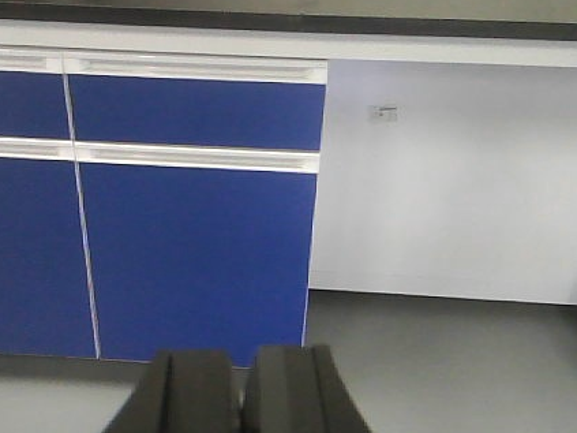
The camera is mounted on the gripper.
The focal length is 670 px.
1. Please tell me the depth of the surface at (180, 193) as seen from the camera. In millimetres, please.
1056 mm
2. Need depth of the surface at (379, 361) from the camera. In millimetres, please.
1396 mm
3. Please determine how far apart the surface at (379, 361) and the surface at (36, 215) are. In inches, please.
29.2 in
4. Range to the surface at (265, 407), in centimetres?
9.3 cm
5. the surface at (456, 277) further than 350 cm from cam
nope
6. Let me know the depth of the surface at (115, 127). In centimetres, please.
100.8 cm
